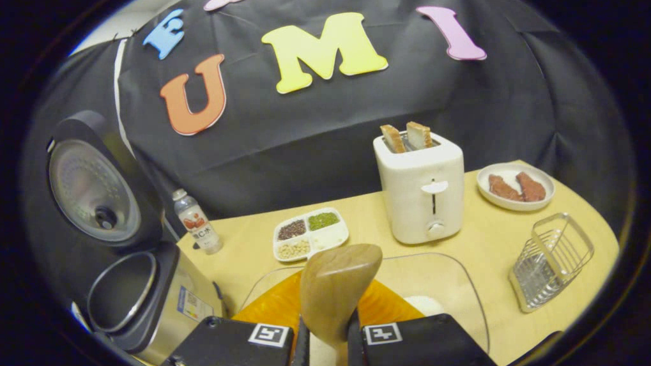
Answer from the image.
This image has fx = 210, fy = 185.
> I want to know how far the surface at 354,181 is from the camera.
64.7 cm from the camera.
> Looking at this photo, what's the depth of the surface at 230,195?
69.2 cm.
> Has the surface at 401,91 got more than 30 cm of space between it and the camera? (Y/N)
Y
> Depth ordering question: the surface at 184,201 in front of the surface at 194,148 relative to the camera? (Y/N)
Y
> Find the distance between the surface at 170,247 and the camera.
I'd say 21.4 cm.
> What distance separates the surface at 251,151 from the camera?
Looks like 64.3 cm.
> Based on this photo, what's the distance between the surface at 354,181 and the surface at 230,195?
~44.1 cm
